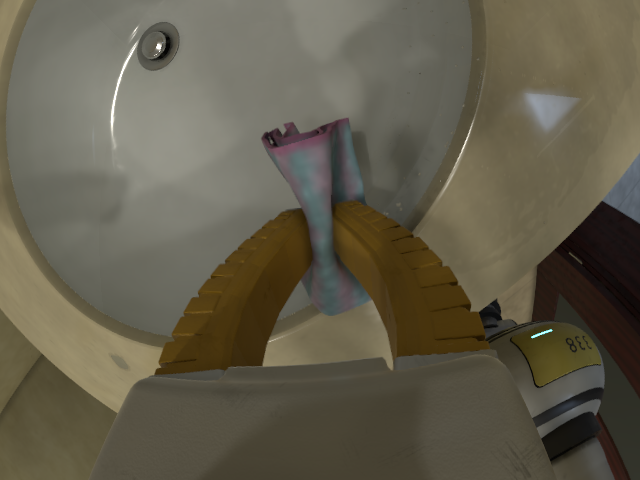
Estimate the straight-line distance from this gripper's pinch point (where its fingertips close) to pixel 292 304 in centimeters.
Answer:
10.5

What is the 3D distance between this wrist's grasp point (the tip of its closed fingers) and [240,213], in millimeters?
197

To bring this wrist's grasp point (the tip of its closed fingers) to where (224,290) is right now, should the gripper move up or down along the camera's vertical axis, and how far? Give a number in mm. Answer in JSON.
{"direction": "down", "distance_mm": 26}

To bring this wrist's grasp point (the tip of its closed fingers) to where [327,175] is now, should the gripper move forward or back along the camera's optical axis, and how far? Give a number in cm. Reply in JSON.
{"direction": "back", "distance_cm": 3.1}

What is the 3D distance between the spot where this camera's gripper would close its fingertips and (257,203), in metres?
0.184

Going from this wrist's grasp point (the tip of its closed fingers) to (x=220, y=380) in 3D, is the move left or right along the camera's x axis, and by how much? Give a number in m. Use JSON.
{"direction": "left", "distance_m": 0.024}

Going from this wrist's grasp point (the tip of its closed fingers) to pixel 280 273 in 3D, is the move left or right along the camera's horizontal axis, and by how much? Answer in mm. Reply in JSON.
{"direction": "left", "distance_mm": 20}

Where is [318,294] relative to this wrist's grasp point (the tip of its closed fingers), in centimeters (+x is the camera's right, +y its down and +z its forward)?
(-0.3, 4.0, 0.0)

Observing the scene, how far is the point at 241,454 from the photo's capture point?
0.035 meters

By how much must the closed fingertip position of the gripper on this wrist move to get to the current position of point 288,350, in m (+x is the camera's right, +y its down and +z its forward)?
(-0.029, 0.104, 0.064)

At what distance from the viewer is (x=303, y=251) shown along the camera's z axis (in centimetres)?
14.8

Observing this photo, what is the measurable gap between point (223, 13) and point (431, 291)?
0.358m

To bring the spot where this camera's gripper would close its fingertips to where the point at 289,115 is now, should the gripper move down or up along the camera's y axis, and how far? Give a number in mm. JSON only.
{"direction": "up", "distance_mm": 133}

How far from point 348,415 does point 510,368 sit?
337 mm

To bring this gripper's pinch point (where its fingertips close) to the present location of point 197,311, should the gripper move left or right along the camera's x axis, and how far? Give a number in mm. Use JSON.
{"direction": "left", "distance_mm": 44}

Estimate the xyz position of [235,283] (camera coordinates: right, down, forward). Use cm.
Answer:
(-3.2, 1.6, 10.2)

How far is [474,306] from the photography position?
20.6 centimetres

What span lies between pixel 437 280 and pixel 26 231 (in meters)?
0.402

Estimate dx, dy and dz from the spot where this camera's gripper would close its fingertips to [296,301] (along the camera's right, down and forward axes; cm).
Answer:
(-2.3, 6.2, 7.8)

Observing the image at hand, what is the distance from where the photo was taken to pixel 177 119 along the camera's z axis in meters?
0.303
